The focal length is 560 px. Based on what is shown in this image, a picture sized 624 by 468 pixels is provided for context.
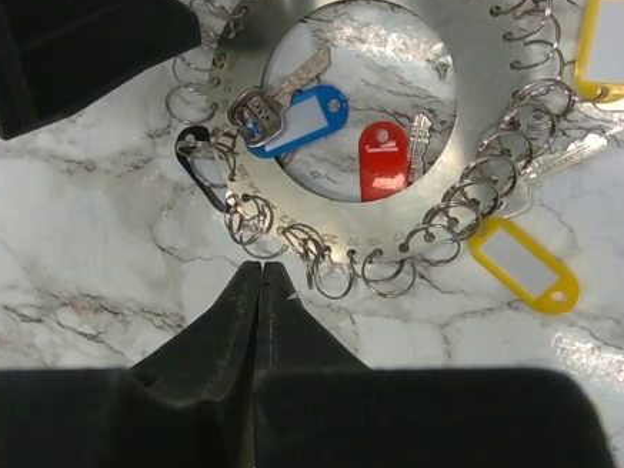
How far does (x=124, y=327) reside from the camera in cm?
30.4

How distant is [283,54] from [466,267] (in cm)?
12.3

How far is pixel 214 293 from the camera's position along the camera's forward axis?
0.927 ft

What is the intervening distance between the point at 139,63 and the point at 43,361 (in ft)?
0.72

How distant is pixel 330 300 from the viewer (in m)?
0.26

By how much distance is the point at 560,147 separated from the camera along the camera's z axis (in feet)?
0.73

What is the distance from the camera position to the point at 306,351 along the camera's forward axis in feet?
0.29

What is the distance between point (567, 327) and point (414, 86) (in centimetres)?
11.7

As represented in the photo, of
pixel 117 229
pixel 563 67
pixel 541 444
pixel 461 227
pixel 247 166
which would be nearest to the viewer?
pixel 541 444

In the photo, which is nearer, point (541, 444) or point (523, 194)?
point (541, 444)

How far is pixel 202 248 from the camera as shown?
0.28m

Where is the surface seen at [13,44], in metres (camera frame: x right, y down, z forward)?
(-0.078, -0.050, 0.140)

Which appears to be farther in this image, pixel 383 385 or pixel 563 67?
pixel 563 67

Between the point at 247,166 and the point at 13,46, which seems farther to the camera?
the point at 247,166

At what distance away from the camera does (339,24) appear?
23.9 cm

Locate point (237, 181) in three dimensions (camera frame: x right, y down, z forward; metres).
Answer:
(-0.036, -0.025, 0.266)

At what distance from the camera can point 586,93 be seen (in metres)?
0.21

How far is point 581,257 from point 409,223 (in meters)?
0.07

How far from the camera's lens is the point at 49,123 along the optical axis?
0.16 m

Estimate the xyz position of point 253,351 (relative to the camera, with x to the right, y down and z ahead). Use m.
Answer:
(-0.009, 0.019, 0.089)

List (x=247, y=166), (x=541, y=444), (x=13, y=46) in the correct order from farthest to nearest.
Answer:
(x=247, y=166)
(x=13, y=46)
(x=541, y=444)

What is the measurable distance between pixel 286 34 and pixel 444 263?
12.2 cm
